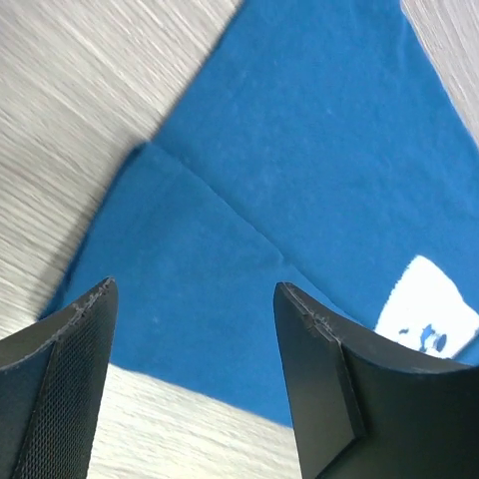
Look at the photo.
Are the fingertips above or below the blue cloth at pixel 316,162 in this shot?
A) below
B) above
A

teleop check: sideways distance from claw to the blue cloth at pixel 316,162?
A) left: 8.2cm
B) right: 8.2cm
B

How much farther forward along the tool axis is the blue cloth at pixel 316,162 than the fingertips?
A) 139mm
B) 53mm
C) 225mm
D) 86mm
A

